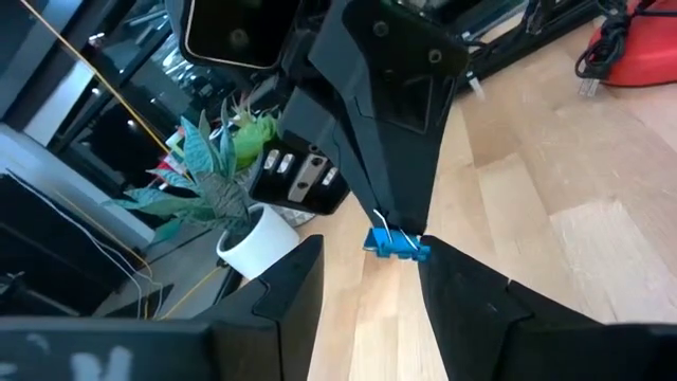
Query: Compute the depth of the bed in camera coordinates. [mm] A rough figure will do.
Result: Not in this picture.
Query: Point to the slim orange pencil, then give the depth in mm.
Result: Slim orange pencil not found.
Query: Tell me the depth offset from the spot at pixel (x=548, y=182) to the spot at pixel (x=235, y=209). [mm] A rough figure will do.
Result: 159
